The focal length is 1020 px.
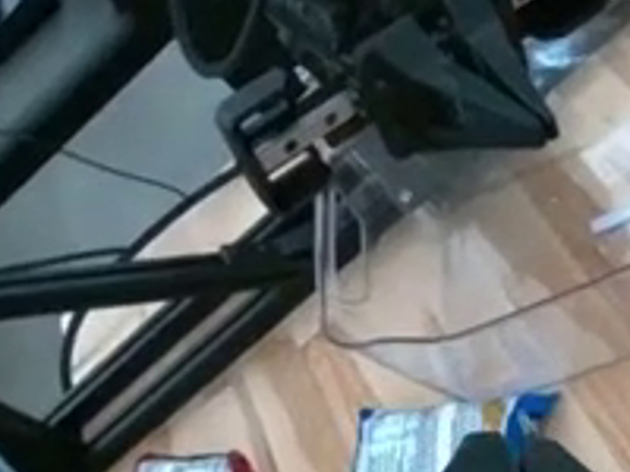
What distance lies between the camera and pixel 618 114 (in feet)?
1.938

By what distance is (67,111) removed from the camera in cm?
94.8

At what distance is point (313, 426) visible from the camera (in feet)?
2.034

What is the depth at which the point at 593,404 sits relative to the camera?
19.84 inches

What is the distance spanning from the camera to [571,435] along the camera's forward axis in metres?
0.501

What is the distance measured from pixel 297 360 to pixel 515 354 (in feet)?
0.650

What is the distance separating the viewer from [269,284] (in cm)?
67.0

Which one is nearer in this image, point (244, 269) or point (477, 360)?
point (477, 360)

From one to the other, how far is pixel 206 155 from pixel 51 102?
0.553 feet

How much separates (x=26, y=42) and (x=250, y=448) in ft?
1.765

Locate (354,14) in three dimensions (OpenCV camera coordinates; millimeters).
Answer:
(17, -87, 414)

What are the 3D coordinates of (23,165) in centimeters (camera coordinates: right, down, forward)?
(-26.0, -6.2, 96.3)

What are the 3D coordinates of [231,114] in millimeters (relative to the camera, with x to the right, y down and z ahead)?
(-32, -48, 419)

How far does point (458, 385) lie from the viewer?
51.1 centimetres

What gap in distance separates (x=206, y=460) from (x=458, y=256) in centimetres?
19.6

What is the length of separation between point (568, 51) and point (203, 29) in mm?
244

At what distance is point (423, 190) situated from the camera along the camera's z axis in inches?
25.32

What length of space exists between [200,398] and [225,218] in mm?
143

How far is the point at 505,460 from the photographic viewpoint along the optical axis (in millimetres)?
96
